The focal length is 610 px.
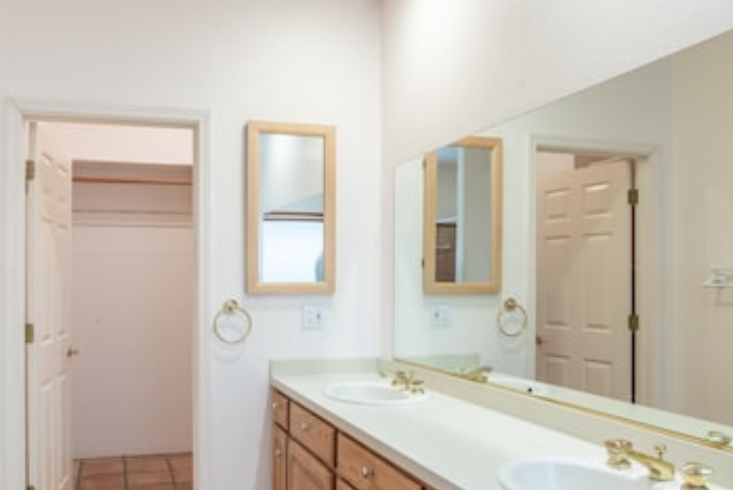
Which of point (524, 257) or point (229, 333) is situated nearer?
point (524, 257)

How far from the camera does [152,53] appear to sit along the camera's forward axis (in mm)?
2614

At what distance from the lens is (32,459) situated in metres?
2.42

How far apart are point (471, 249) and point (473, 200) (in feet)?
0.58

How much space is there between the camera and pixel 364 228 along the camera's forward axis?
293 cm

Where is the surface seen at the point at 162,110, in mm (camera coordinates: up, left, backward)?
(579, 892, -2599)

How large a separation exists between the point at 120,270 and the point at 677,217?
11.7ft

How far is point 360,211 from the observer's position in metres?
2.93

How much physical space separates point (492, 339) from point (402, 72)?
1.29m

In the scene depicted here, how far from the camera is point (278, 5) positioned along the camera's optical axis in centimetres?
282

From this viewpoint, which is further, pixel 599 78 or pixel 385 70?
pixel 385 70

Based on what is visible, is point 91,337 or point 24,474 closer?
point 24,474

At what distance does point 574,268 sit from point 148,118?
181cm

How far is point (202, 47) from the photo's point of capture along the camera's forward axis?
2.69m

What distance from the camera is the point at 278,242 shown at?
2.73m

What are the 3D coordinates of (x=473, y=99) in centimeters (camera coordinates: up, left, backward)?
(51, -37, -230)

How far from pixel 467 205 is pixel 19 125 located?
1832 mm

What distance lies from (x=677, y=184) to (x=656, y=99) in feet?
0.70

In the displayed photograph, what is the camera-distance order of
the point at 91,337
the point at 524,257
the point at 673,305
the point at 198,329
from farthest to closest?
the point at 91,337 > the point at 198,329 > the point at 524,257 > the point at 673,305

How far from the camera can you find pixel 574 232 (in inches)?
73.1

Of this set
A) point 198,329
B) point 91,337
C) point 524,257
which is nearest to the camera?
point 524,257

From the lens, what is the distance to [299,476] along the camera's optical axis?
228 centimetres

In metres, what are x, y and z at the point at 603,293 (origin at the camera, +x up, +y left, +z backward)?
(-0.14, -0.63, -1.75)
